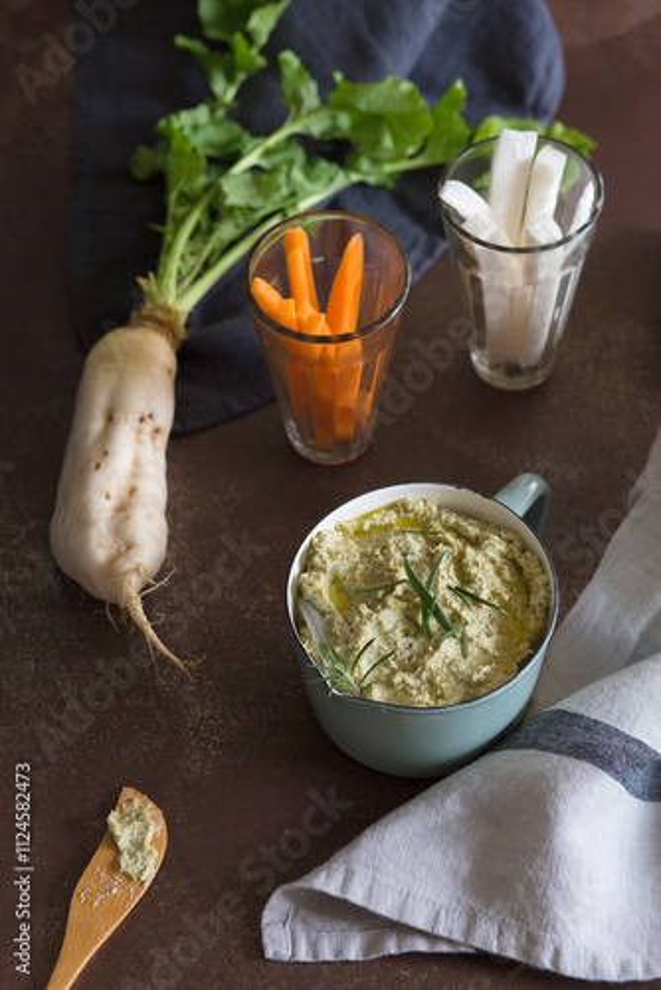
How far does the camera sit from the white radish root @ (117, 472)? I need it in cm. 88.0 centimeters or so.
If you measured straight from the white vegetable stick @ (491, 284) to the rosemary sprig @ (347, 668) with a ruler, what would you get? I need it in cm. Roughly 22.5 centimeters in a straight line.
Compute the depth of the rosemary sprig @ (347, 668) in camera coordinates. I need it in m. 0.764 meters.
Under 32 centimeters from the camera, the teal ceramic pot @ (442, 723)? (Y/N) N
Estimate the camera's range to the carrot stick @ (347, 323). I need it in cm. The depth is 88.5 centimeters.
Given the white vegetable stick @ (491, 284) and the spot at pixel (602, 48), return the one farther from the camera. The spot at pixel (602, 48) is the farther one.
